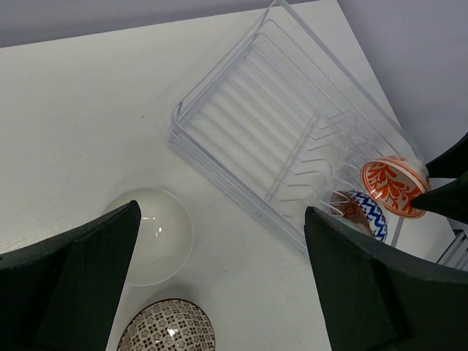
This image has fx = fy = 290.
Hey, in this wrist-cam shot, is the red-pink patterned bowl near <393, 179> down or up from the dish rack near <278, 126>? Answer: Down
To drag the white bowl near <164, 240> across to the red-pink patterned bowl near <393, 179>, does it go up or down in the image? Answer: Up
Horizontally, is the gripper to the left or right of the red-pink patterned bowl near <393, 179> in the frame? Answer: Left
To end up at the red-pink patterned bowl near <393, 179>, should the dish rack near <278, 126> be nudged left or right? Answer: Right
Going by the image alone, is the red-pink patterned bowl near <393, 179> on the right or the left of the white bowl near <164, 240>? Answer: Right
